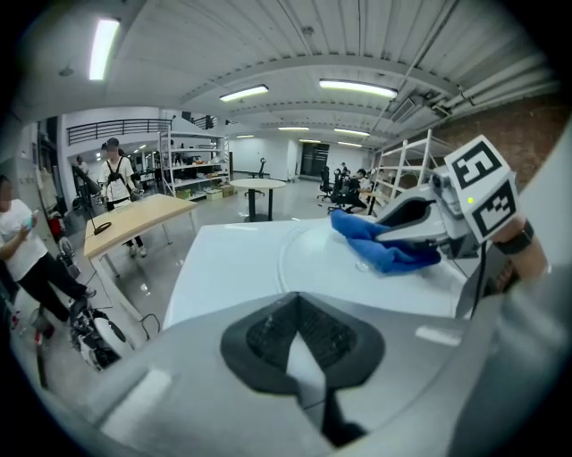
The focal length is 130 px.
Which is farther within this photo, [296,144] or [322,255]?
[296,144]

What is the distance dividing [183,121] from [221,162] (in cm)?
410.9

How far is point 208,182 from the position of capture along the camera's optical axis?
387.6 cm

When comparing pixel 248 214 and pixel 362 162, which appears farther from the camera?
pixel 362 162

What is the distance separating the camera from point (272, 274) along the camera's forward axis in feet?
0.483

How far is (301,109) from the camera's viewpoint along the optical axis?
9.716 feet

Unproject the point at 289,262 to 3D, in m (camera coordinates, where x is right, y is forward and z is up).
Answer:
(-0.003, 0.162, -0.045)

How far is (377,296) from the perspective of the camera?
0.125 m

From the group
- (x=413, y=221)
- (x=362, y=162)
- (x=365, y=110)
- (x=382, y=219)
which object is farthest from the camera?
(x=362, y=162)

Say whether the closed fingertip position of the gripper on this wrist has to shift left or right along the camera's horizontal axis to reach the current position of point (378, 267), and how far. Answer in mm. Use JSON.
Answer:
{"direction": "right", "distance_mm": 107}

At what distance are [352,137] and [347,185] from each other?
153.70 inches

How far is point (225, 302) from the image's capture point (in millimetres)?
114

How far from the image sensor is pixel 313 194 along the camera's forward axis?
188.88 inches

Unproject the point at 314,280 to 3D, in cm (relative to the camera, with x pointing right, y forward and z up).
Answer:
(2.5, 14.2, -6.0)

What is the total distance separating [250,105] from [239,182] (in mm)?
3060

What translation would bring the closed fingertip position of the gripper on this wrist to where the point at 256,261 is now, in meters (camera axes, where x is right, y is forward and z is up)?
(-0.053, 0.054, 0.009)

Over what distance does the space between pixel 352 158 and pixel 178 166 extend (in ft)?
20.763

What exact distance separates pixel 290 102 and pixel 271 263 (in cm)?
439.4

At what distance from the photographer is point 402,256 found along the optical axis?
145 mm

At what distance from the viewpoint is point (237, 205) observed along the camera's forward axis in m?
3.231

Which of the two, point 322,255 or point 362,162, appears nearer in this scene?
point 322,255

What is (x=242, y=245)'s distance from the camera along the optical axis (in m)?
0.190

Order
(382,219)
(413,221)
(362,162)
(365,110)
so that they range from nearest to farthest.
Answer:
1. (413,221)
2. (382,219)
3. (365,110)
4. (362,162)

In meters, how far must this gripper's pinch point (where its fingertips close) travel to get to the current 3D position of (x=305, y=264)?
0.051

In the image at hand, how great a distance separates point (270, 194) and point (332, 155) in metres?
4.613

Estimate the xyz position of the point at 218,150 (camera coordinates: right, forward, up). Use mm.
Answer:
(-2251, 3526, 2367)
